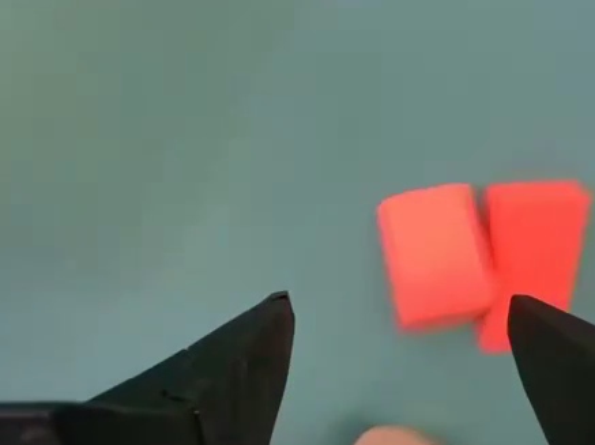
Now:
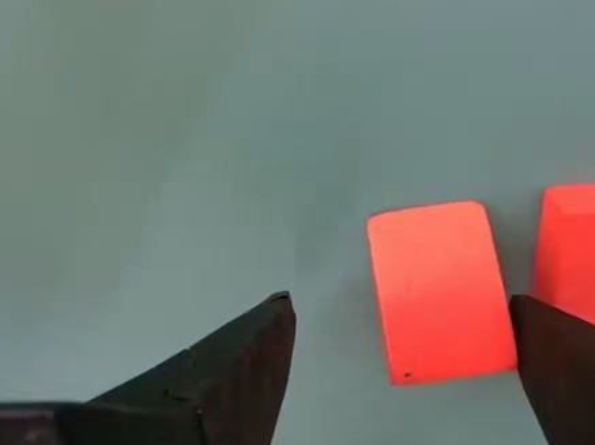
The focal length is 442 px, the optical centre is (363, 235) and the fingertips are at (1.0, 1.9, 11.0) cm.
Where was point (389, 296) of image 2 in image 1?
[398, 266]
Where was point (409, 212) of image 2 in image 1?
[415, 194]
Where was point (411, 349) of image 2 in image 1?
[416, 310]
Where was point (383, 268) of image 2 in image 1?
[393, 243]
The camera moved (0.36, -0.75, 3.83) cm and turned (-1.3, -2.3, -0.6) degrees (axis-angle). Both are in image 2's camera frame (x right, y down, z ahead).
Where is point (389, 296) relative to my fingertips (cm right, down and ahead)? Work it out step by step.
Match in image 1: (398, 266)
Lens distortion: small
Corrected for the turn = (398, 266) rotated by (1.3, 2.3, 0.6) degrees = (416, 256)
Shift in y = 256 - 296 = -40 px
Pixels from centre = 256 - 235 = 21 px
Depth = (focal length * move down - pixels from centre * move ahead) / shift = (442 * (-0.75) - 21 * 3.83) / (-40) = (-331.5 - 80.43) / (-40) = -411.93 / (-40) = 10.3 cm
Right of the camera = (x - centre x) * depth / focal length = (389 - 363) * 10.3 / 442 = 0.6 cm
Down from the camera = (y - centre y) * depth / focal length = (296 - 235) * 10.3 / 442 = 1.4 cm
Offset = (right, down, depth) - fingertips = (0.6, 1.4, 10.3) - (1.0, 1.9, 11.0) = (-0.4, -0.5, -0.7) cm
Is that point where the fingertips would close? yes
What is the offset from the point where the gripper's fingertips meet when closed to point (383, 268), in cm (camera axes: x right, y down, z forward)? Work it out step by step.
Match in image 1: (393, 243)
Lens distortion: small
Corrected for the turn = (393, 243) rotated by (1.3, 2.3, 0.6) degrees = (411, 233)
Shift in y = 233 - 268 = -35 px
Pixels from centre = 233 - 235 = -2 px
Depth = (focal length * move down - pixels from centre * move ahead) / shift = (442 * (-0.75) - (-2) * 3.83) / (-35) = (-331.5 - (-7.66)) / (-35) = -323.84 / (-35) = 9.3 cm
Right of the camera = (x - centre x) * depth / focal length = (383 - 363) * 9.3 / 442 = 0.4 cm
Down from the camera = (y - centre y) * depth / focal length = (268 - 235) * 9.3 / 442 = 0.7 cm
Offset = (right, down, depth) - fingertips = (0.4, 0.7, 9.3) - (1.0, 1.9, 11.0) = (-0.6, -1.2, -1.7) cm
Is that point where the fingertips would close? maybe
